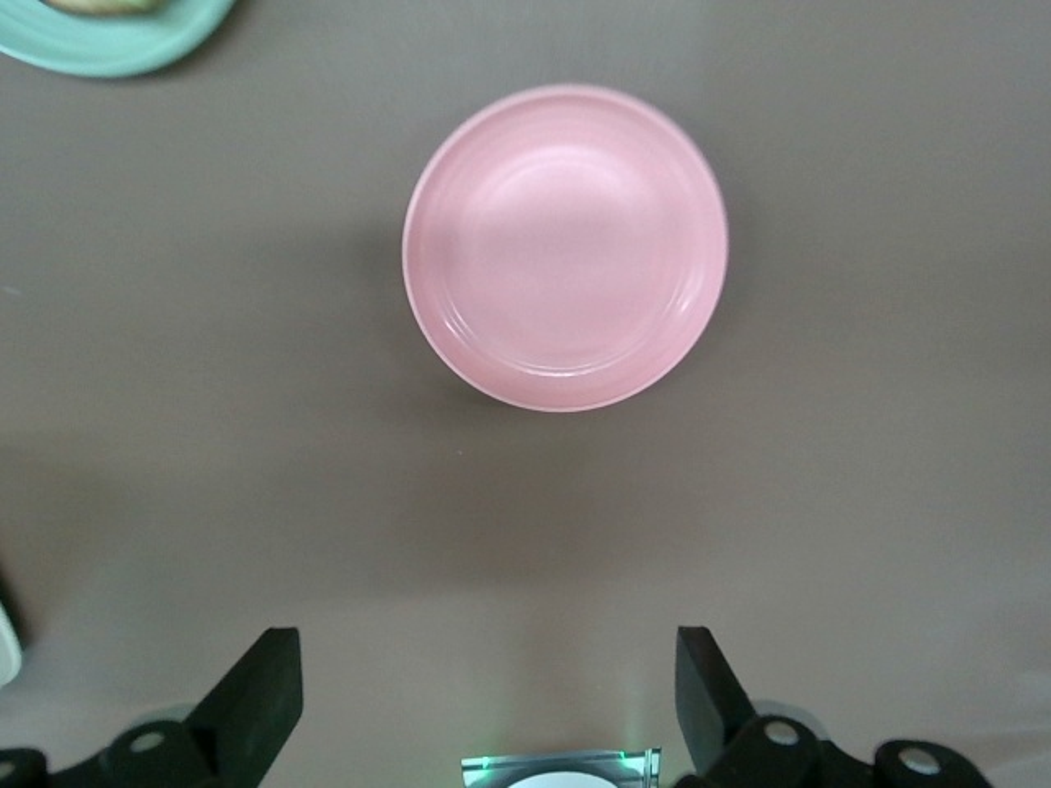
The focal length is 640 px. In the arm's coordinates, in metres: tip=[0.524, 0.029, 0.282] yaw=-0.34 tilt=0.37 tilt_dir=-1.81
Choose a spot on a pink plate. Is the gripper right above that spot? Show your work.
Pink plate: pixel (564, 247)
Where the gripper would land: (496, 308)
Error right in the picture ≈ 0.044 m
Error up in the picture ≈ 0.038 m
Picture right, in the arm's axes = (cos(yaw), sin(yaw)) = (cos(-0.34), sin(-0.34)) = (0.943, -0.333)
Picture up, in the arm's axes = (-sin(yaw), cos(yaw)) = (0.333, 0.943)
Move = error right × picture right + error up × picture up = 0.044 × (0.943, -0.333) + 0.038 × (0.333, 0.943) = (0.054, 0.021) m
Target = tip + move = (0.524, 0.029) + (0.054, 0.021) = (0.578, 0.050) m
Distance to move = √(0.054² + 0.021²) = 0.058 m
Lined up (within 0.02 m)? 0.058 ≥ 0.02, so no
